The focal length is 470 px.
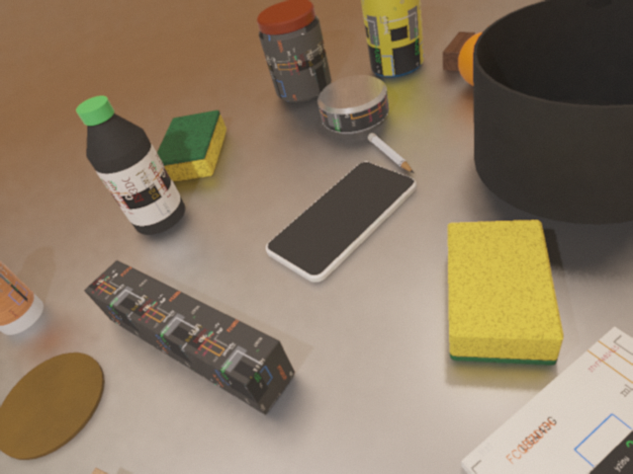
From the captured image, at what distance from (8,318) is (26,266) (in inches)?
4.03

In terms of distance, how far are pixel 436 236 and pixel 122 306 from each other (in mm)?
277

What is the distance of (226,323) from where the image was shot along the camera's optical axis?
1.156 feet

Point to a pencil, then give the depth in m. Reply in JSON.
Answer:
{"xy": [390, 152], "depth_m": 0.518}

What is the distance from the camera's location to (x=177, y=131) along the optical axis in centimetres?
60.7

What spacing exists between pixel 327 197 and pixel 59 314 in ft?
0.947

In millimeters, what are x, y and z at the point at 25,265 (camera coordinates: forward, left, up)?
(532, 327, -32)

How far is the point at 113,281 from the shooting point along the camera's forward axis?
411 millimetres

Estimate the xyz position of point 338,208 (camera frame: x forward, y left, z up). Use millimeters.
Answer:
(473, -22, 28)

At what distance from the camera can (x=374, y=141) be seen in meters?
0.543

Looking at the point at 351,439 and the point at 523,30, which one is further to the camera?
the point at 523,30

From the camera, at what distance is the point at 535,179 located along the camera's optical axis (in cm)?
39.6

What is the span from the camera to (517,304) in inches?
12.78

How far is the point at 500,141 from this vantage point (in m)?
0.403

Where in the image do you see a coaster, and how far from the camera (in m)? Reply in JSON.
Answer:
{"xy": [50, 406], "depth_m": 0.387}

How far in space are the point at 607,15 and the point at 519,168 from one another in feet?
0.641

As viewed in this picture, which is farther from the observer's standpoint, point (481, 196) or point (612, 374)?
point (481, 196)

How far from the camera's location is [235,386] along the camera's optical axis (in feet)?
1.090

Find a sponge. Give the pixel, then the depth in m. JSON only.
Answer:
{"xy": [501, 294], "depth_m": 0.333}

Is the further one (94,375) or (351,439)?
(94,375)
